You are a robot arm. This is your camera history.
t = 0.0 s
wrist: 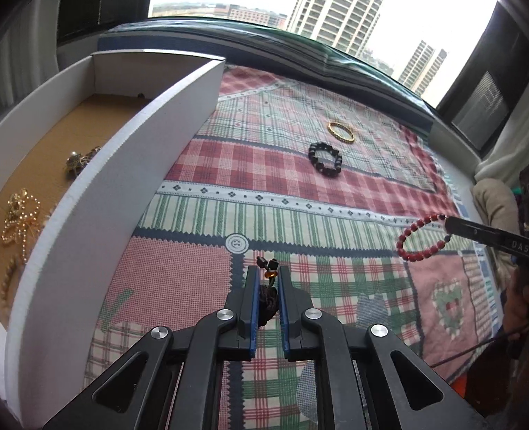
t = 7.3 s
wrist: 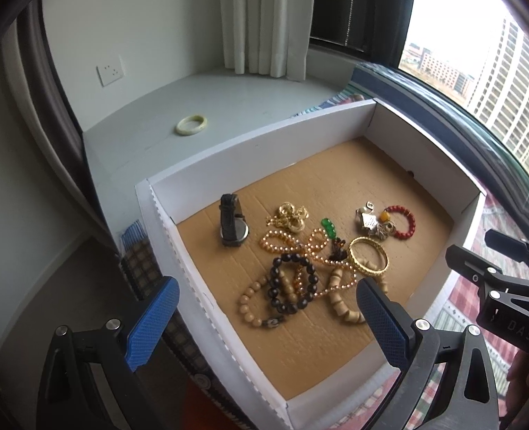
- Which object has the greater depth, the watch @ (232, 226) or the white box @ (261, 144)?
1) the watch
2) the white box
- 2
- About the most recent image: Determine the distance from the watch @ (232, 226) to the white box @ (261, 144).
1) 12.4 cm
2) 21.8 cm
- 1
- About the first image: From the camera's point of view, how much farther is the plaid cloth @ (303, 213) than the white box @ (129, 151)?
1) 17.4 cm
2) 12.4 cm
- 2
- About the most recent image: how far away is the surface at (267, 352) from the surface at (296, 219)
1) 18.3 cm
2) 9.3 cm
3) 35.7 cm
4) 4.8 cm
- 1
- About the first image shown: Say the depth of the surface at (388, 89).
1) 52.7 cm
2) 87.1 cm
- 1
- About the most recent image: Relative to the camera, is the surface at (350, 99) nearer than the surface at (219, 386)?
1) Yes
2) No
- 2
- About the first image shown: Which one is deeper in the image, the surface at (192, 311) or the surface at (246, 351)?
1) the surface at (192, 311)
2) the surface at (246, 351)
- 1
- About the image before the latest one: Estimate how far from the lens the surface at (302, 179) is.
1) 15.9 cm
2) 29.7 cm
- 2
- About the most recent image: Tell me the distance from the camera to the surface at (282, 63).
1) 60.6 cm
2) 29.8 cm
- 1
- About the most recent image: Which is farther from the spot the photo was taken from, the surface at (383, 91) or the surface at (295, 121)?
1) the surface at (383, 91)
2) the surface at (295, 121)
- 1
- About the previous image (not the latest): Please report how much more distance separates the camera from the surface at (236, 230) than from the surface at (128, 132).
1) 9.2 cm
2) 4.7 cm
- 1
